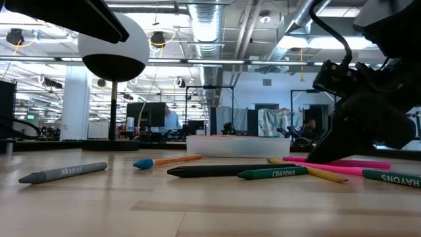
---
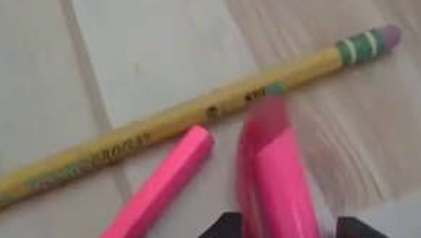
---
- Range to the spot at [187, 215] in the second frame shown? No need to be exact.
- around 114 mm
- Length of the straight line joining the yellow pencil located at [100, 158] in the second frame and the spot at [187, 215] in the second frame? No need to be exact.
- around 26 mm
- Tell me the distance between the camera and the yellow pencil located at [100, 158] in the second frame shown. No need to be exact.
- around 119 mm
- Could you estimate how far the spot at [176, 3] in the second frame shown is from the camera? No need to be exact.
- around 149 mm
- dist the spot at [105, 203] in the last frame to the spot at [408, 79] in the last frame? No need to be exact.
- around 91 mm
